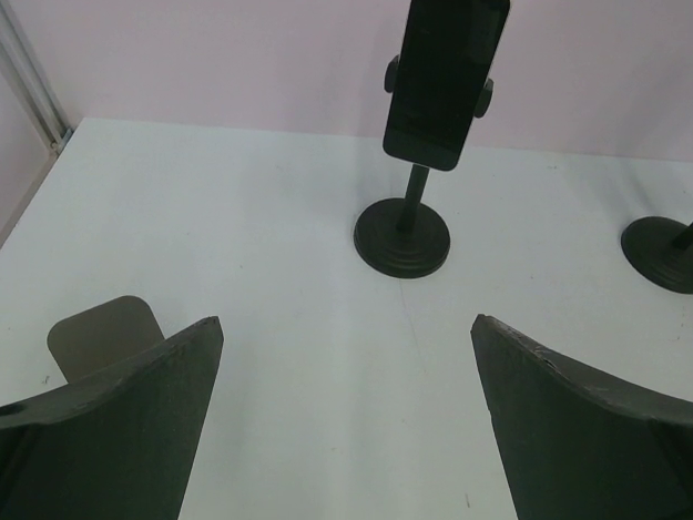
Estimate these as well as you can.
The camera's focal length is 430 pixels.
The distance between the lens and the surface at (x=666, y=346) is 45.2 cm.
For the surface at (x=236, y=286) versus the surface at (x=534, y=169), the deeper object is the surface at (x=534, y=169).
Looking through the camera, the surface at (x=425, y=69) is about 33.8 cm away.
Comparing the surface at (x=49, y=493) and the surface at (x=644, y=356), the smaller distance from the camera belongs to the surface at (x=49, y=493).
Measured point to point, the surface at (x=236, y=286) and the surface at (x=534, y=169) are 44.5 cm apart.
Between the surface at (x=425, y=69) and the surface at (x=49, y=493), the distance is 34.6 cm.
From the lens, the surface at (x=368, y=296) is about 46.2 cm away.
